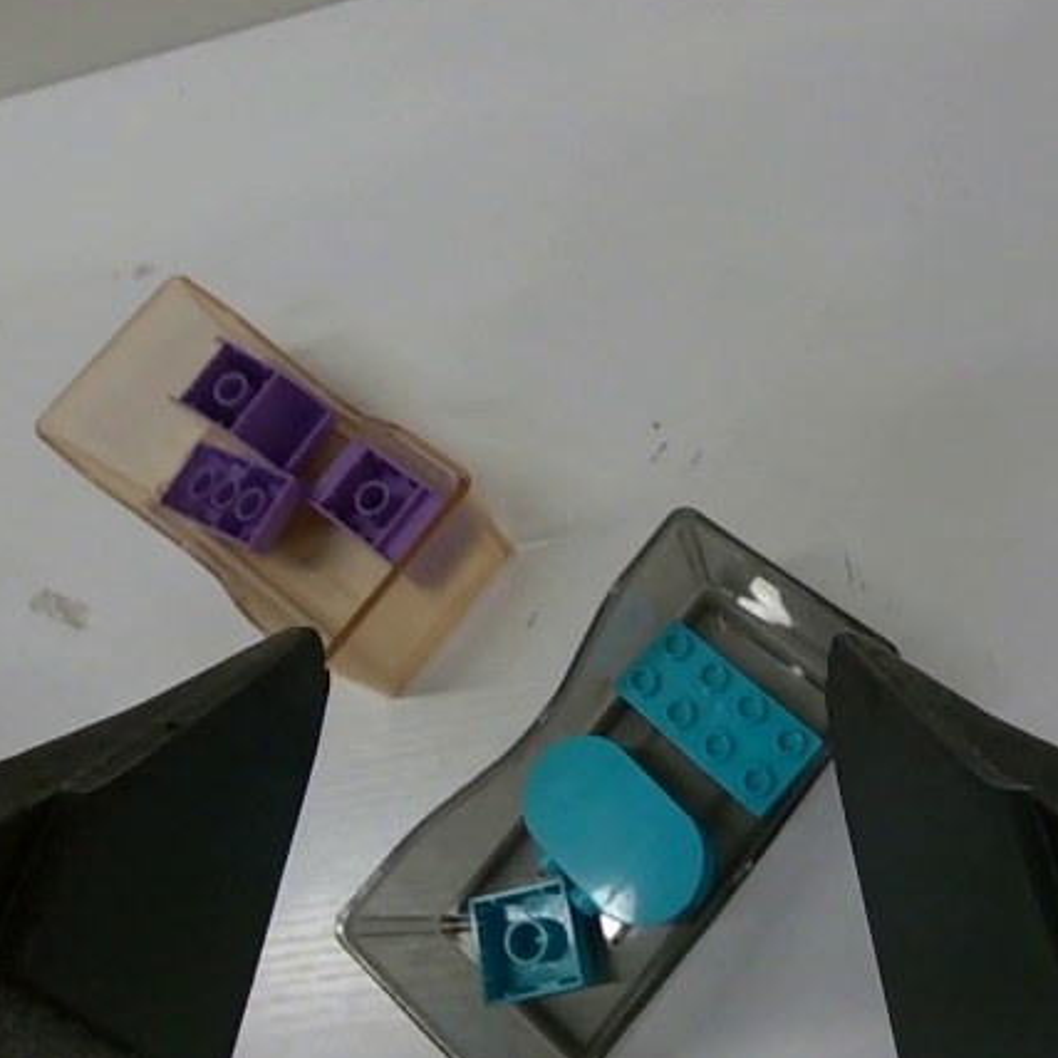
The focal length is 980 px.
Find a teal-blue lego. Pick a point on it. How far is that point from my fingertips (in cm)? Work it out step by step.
Where the fingertips would meet: pixel (570, 655), depth ≈ 14.9 cm
Teal-blue lego: pixel (682, 687), depth ≈ 31.1 cm
Forward = object depth - fingertip depth = 31.1 - 14.9 = 16.2 cm
Right of the fingertips ≈ 2.9 cm
Down from the fingertips ≈ 3.1 cm
Total distance = √(forward² + right² + down²) = √(16.2² + 2.9² + 3.1²) = 16.7 cm
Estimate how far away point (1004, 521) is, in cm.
33.8
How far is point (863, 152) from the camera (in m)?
0.406
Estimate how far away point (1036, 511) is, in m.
0.337
